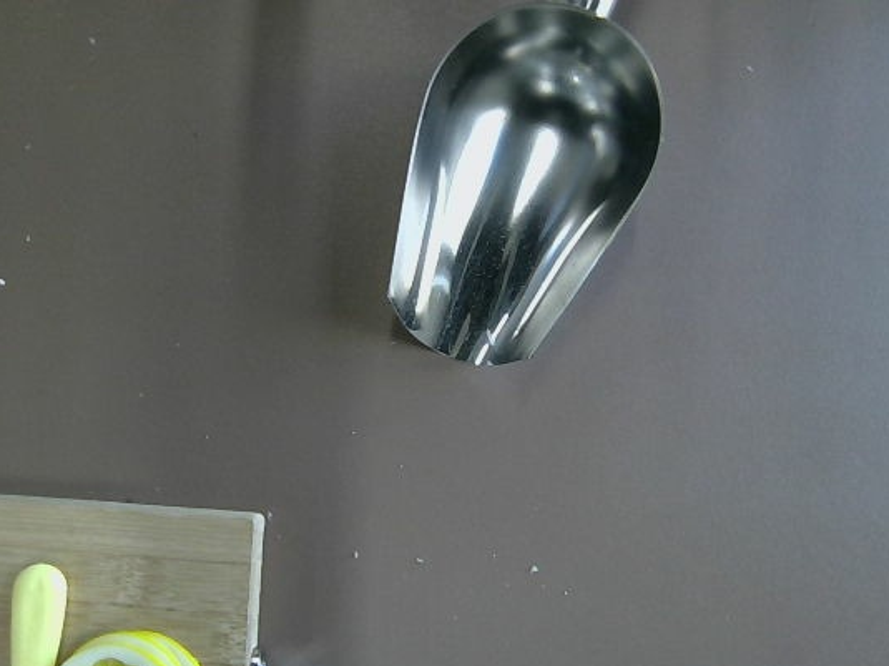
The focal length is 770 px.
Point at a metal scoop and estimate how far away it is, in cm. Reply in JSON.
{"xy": [535, 148], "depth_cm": 32.7}
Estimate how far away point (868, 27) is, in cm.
34.6
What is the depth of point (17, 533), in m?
0.34
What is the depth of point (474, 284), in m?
0.33
